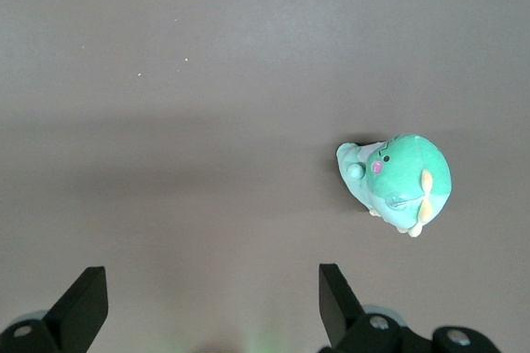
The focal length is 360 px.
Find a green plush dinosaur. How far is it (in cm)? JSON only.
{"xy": [399, 177], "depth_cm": 45.0}
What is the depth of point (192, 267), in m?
0.658
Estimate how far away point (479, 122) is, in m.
0.604
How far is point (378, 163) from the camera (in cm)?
47.2
